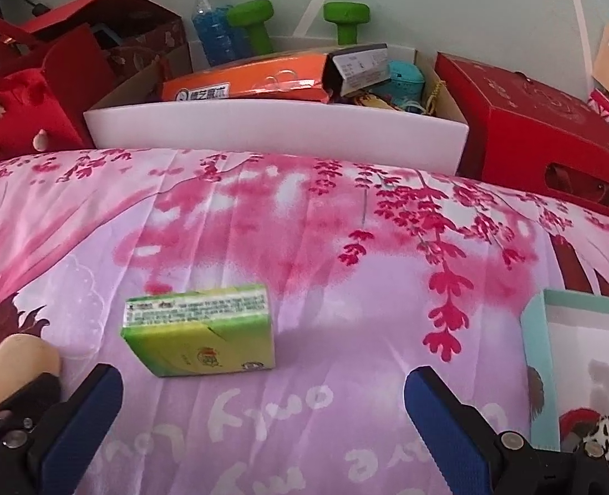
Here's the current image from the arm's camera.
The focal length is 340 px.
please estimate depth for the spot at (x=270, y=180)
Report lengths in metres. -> Approx. 0.267 m
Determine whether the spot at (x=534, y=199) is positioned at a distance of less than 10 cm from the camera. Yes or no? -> No
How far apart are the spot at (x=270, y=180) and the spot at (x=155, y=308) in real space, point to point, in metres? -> Approx. 0.160 m
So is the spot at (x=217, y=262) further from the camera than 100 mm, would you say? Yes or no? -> Yes
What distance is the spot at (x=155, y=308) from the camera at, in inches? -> Approx. 5.2 in
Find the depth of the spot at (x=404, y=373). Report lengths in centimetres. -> Approx. 16.2 cm
